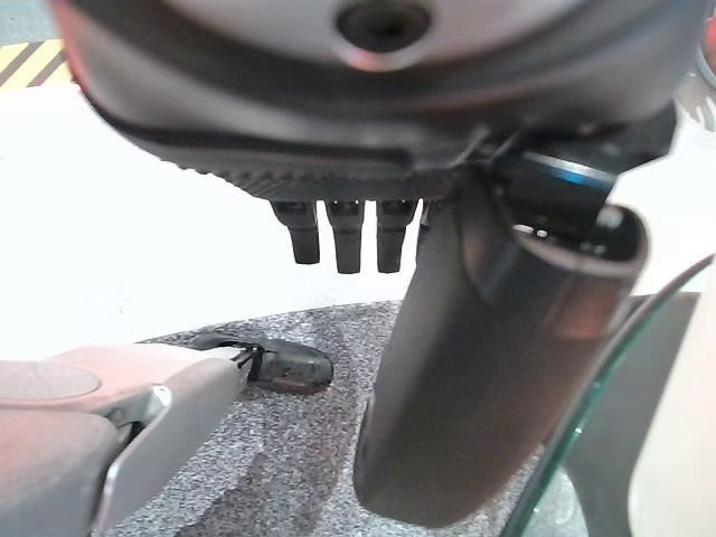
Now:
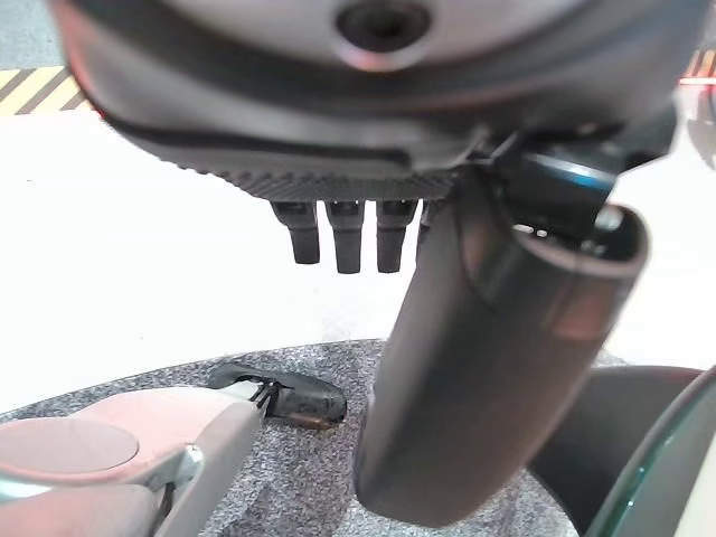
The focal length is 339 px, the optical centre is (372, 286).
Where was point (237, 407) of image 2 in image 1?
[213, 361]
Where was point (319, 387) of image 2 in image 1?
[304, 352]
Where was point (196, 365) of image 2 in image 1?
[178, 335]
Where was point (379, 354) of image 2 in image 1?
[365, 318]
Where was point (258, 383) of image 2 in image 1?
[241, 348]
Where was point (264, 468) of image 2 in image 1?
[253, 434]
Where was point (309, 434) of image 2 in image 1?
[296, 399]
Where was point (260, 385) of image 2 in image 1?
[242, 350]
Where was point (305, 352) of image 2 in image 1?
[289, 319]
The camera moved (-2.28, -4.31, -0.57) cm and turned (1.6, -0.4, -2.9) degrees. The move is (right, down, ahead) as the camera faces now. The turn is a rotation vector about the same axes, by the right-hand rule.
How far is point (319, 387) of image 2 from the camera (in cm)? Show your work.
Same point in image 1: (304, 352)
Lens distortion: small
With the camera's turn undone = (304, 352) rotated by (-1.6, 0.4, 2.9) degrees = (303, 358)
Parallax in y = 358 - 387 = -29 px
Pixels from centre = 358 - 286 = 72 px
Depth = (focal length · move down - pixels from centre · move ahead) / parallax = (339 · (-4.31) - 72 · (-0.57)) / (-29) = (-1461.09 - (-41.04)) / (-29) = -1420.05 / (-29) = 49.0 cm
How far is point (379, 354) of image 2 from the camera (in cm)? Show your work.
Same point in image 1: (365, 318)
Lens distortion: small
With the camera's turn undone = (365, 318) rotated by (-1.6, 0.4, 2.9) degrees = (365, 327)
Parallax in y = 327 - 354 = -27 px
Pixels from centre = 327 - 286 = 41 px
Depth = (focal length · move down - pixels from centre · move ahead) / parallax = (339 · (-4.31) - 41 · (-0.57)) / (-27) = (-1461.09 - (-23.37)) / (-27) = -1437.72 / (-27) = 53.2 cm
